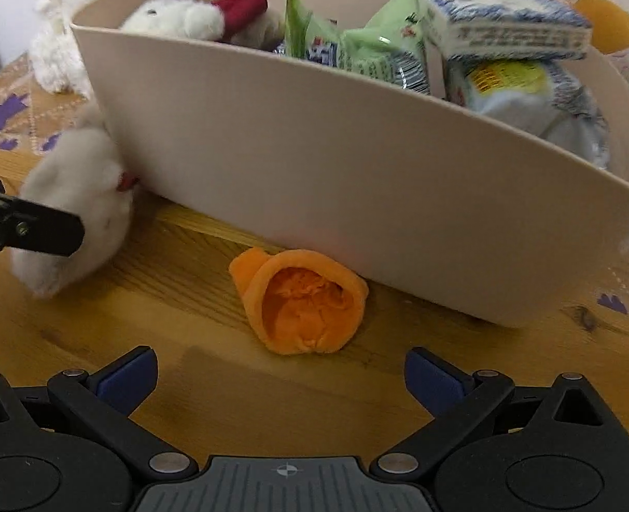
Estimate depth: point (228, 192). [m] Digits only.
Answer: 0.167
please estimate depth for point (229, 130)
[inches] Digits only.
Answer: 5.2
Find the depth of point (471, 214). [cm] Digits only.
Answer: 12.1
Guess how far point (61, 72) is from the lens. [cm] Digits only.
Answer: 24.9
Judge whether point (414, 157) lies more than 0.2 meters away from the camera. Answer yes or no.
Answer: No.
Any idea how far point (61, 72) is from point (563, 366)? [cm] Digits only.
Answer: 41.1
